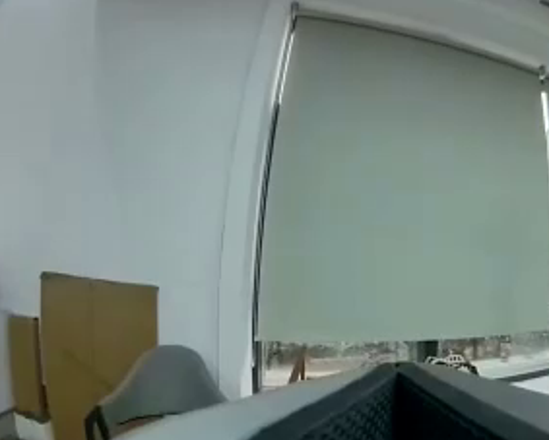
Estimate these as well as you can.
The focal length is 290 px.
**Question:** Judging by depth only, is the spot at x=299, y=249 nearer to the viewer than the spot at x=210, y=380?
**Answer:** nope

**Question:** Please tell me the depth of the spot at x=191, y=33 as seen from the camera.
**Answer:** roughly 1.45 m

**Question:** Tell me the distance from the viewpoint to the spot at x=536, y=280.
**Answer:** roughly 1.22 m

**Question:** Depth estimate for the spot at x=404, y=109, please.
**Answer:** roughly 1.44 m

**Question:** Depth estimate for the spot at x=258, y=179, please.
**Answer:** roughly 1.42 m

